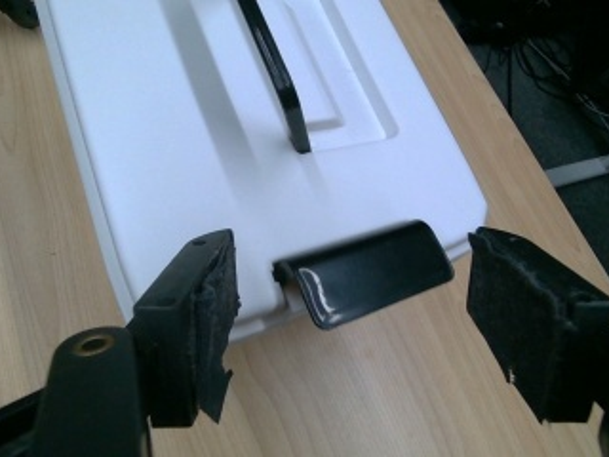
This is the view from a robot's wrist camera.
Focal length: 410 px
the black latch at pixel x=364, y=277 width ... 3.0 cm
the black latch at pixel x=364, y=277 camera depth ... 15.8 cm
